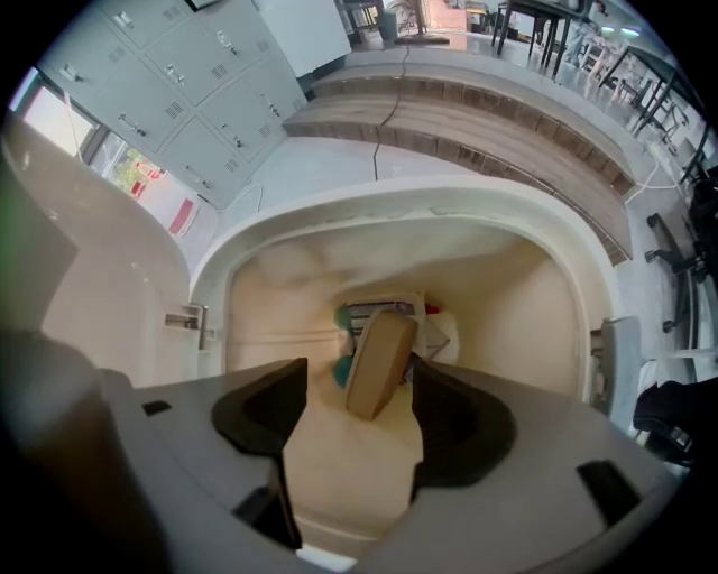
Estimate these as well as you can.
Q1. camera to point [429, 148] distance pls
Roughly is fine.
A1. 515 mm

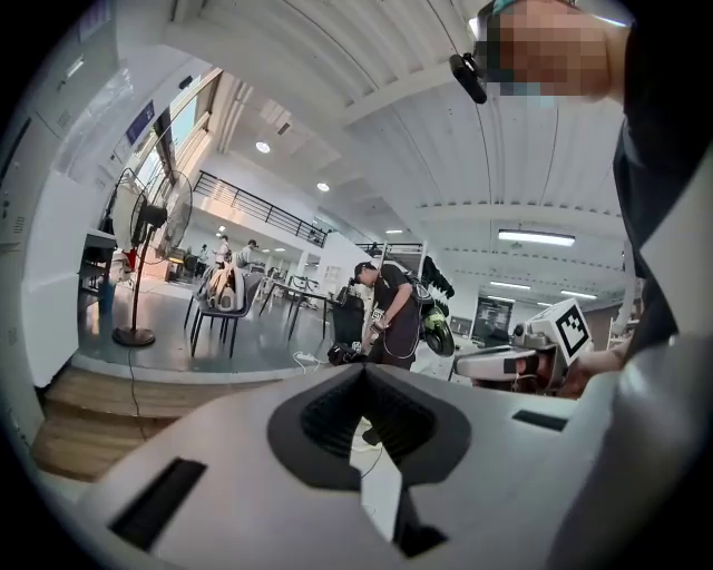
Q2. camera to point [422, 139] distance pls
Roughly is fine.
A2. 1409 mm

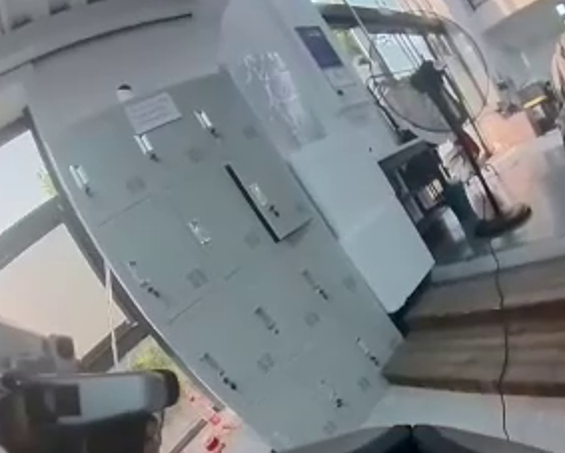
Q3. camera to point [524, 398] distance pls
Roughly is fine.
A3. 722 mm

